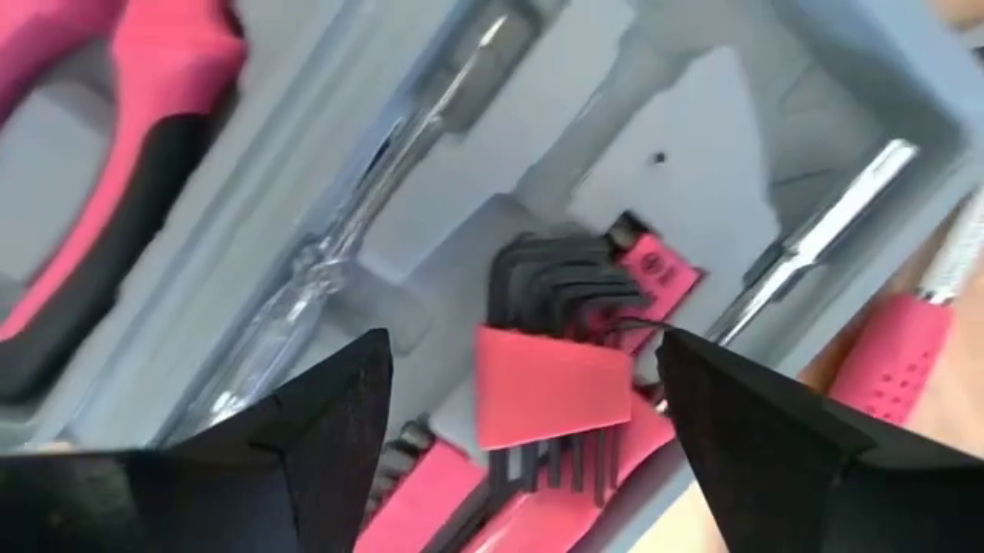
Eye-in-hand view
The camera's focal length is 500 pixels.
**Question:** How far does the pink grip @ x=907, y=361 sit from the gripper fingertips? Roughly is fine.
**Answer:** Around 12 cm to the pink grip @ x=907, y=361.

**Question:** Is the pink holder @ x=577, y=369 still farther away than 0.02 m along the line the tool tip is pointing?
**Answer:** Nope

